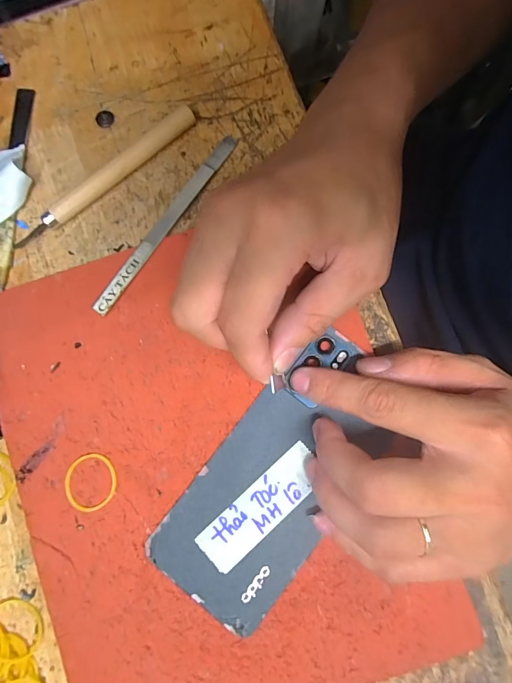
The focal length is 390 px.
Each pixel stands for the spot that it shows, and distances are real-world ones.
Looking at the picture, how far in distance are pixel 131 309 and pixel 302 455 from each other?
0.123m

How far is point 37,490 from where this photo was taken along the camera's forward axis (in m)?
0.203

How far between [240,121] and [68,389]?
187 millimetres

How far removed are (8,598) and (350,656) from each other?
0.177 meters

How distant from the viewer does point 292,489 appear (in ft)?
0.671

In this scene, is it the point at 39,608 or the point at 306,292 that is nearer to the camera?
the point at 306,292

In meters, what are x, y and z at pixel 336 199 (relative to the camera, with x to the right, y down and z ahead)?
(0.032, -0.056, 0.151)

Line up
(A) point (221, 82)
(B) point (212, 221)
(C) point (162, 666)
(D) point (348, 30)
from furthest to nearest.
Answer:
(D) point (348, 30) > (A) point (221, 82) > (C) point (162, 666) > (B) point (212, 221)

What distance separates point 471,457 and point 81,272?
0.216 meters

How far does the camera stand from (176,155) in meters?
0.234

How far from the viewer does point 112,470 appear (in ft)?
0.673

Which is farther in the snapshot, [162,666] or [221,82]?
[221,82]

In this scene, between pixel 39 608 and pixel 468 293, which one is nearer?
pixel 39 608

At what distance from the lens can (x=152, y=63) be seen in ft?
0.790

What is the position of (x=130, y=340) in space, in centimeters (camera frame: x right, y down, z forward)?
(-6.9, 0.0, 21.5)

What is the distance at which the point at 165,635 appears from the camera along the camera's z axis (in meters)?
0.195

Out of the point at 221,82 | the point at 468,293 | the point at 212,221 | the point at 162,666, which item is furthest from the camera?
the point at 468,293

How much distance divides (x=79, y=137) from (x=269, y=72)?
0.123 m

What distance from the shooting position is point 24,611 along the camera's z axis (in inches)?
7.86

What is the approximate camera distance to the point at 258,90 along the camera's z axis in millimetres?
239

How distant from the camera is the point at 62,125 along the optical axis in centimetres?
23.6

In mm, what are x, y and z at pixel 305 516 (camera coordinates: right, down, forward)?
(26, 91, 201)

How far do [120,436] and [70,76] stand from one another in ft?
0.724
